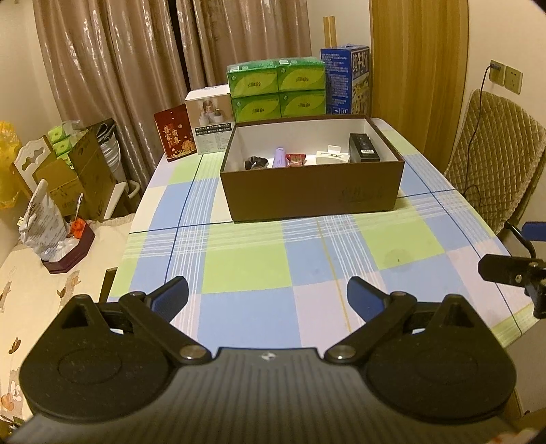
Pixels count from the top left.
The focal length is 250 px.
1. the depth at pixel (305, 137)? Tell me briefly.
Looks like 24.9 inches.
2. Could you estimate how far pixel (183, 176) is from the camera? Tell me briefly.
Looks like 26.2 inches.
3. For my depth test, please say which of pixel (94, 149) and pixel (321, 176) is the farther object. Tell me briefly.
Pixel (94, 149).
